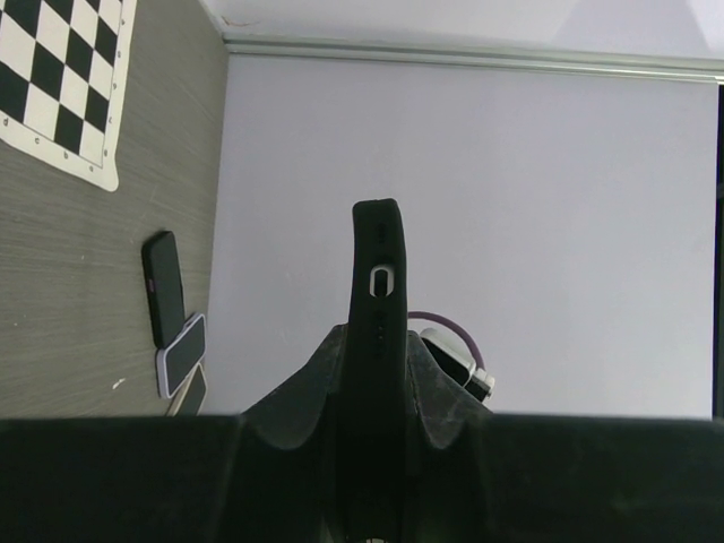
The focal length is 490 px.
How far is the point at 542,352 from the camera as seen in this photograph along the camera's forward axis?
88.4 cm

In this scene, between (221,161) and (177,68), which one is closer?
(177,68)

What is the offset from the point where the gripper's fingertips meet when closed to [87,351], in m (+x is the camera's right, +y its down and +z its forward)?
(-0.286, 0.064, 0.365)

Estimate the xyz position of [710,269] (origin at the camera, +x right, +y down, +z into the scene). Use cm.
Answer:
(65.6, -0.3, 88.6)

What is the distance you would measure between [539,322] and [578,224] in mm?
198

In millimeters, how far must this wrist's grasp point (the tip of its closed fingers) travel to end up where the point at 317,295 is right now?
751

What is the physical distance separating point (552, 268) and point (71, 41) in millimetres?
785

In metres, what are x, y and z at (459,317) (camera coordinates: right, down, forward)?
(0.180, 0.084, 0.889)

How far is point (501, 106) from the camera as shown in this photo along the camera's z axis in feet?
2.969

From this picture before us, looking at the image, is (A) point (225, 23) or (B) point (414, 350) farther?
(A) point (225, 23)

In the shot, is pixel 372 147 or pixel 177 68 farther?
pixel 372 147

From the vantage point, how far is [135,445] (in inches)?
1.33

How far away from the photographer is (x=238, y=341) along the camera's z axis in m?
0.893

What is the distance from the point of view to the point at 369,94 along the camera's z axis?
2.988ft

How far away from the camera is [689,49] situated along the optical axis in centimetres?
84.6

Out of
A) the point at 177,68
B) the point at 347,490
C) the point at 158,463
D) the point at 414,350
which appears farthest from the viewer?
the point at 177,68

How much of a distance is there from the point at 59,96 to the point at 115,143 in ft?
0.315

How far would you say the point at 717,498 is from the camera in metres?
0.030

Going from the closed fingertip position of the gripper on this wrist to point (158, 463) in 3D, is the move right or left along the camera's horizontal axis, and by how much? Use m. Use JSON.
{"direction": "left", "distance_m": 0.016}

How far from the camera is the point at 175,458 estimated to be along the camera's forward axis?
0.109ft

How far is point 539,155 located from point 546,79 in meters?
0.146

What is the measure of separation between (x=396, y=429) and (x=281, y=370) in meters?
0.833

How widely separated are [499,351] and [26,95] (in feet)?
2.522

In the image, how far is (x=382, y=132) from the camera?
2.975 feet

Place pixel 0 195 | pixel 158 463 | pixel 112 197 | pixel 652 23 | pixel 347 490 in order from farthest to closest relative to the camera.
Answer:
pixel 652 23 > pixel 112 197 > pixel 0 195 > pixel 347 490 > pixel 158 463

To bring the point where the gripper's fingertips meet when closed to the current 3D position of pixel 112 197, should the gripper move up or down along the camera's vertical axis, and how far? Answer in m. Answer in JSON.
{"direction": "up", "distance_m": 0.100}

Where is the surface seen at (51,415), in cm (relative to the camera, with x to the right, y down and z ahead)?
(-28.8, 13.4, 46.1)
